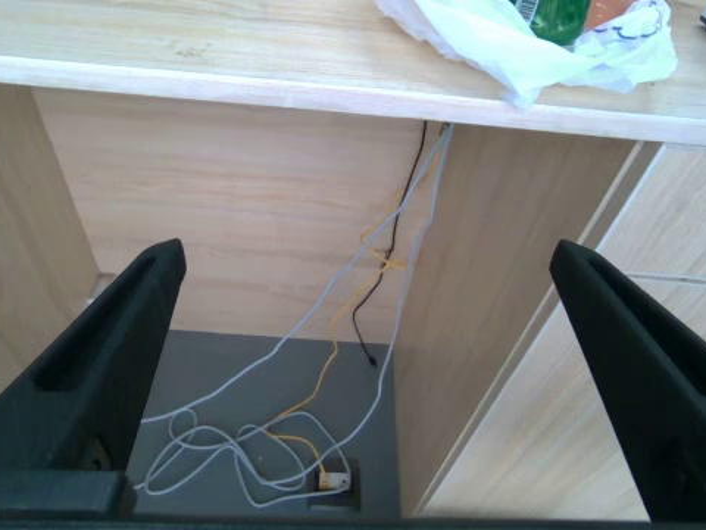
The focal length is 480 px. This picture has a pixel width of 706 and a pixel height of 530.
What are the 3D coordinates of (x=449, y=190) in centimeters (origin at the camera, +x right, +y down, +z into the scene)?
(17.0, -13.1, 88.0)

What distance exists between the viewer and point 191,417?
1.18m

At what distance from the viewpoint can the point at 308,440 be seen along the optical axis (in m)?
1.17

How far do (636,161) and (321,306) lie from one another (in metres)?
0.95

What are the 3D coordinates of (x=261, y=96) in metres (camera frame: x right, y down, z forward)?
(-0.056, -0.102, 0.298)

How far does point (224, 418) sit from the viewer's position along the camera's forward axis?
3.876 ft

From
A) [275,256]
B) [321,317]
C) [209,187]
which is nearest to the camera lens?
[209,187]

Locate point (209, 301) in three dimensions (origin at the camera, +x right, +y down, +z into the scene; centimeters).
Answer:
(-37.2, 9.5, 125.2)

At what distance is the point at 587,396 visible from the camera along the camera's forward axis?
0.58m

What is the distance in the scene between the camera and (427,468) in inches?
35.21

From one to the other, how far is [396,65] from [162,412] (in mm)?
1099

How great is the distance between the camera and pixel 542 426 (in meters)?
0.63

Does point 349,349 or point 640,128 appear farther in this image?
point 349,349

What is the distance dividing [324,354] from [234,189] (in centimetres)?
53.7

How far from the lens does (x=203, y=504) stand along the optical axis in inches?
41.70

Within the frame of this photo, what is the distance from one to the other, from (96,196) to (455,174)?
0.74m

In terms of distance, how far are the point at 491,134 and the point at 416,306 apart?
1.561 ft

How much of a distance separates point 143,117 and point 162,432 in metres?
0.73

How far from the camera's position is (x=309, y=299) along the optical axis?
1.24 metres

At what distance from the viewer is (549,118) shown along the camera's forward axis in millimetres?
296

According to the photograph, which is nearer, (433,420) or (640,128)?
(640,128)

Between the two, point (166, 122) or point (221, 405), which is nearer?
point (166, 122)

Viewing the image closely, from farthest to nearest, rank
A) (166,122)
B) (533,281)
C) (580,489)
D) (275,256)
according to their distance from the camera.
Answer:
(275,256), (166,122), (580,489), (533,281)
